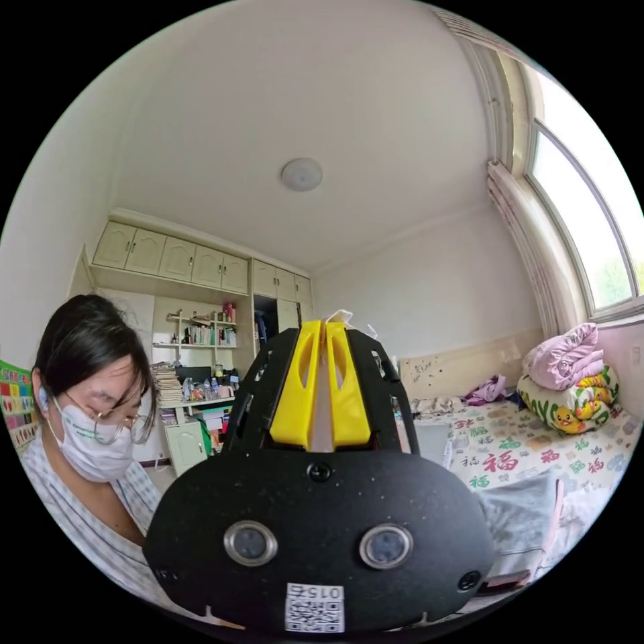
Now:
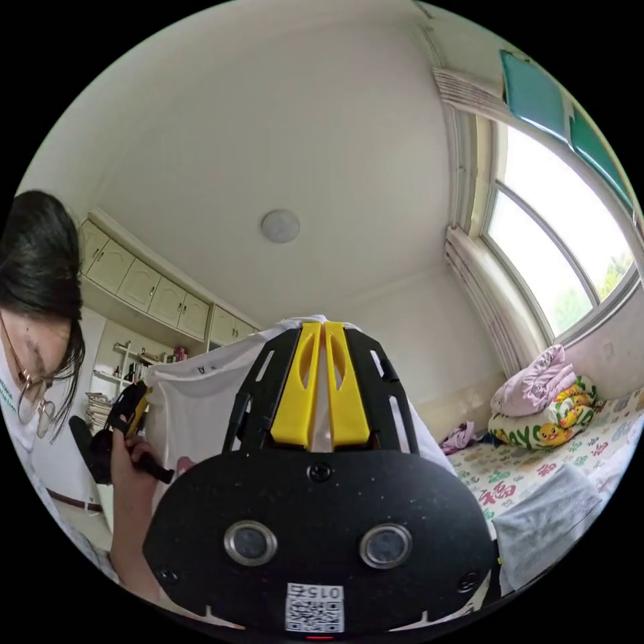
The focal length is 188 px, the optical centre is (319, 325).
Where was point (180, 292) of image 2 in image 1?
[218, 254]
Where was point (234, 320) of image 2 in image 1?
[274, 270]
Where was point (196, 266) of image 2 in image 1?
[227, 228]
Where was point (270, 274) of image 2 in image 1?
[301, 221]
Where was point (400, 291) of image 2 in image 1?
[440, 228]
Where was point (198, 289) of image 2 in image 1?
[234, 248]
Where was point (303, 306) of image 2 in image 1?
[338, 249]
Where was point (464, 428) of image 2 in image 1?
[495, 381]
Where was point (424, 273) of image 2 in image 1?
[466, 209]
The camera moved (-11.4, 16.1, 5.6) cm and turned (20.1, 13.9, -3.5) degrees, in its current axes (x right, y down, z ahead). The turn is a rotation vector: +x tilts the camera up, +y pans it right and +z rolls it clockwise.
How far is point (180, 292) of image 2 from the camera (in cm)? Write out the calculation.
Match in image 1: (218, 254)
Lens distortion: too large to triangulate
Depth ≈ 235.8 cm
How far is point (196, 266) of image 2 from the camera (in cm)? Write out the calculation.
Match in image 1: (227, 228)
Lens distortion: too large to triangulate
Depth ≈ 230.5 cm
